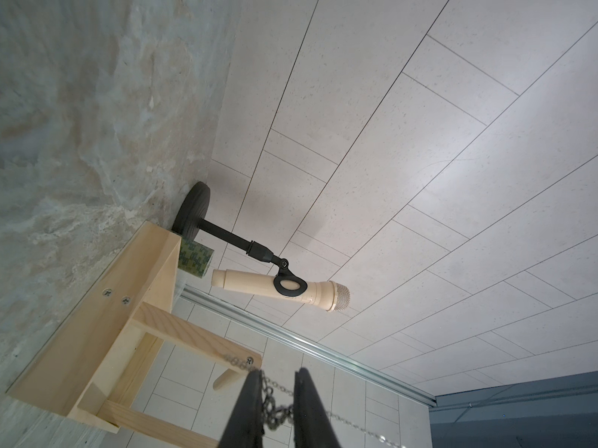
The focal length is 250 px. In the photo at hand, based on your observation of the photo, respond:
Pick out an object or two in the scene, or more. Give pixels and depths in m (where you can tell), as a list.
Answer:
- small green patterned roll [196, 258]: 0.300 m
- thin silver metal link-chain necklace [274, 411]
- cream microphone [259, 286]: 0.379 m

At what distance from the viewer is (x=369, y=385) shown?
2.864 feet

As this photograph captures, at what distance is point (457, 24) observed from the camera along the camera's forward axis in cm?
30.6

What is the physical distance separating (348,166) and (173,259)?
0.294 metres

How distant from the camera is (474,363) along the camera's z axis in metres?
0.721

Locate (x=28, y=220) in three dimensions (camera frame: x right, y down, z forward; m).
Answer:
(-0.123, -0.002, 0.103)

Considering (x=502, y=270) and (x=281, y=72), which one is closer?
(x=281, y=72)

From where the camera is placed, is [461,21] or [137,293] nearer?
[137,293]

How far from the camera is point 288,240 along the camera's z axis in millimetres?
537

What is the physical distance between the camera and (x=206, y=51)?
0.691 feet

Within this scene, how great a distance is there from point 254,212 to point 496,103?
0.392m

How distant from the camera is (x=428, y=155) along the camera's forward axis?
39.1 centimetres

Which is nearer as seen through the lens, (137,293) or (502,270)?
(137,293)

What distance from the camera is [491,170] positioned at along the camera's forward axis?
39.2 cm

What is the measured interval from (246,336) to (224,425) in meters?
0.210

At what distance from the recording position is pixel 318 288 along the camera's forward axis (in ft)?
1.345

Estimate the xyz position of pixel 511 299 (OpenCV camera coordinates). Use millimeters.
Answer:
(429, 145, 545)

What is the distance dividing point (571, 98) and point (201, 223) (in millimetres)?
497
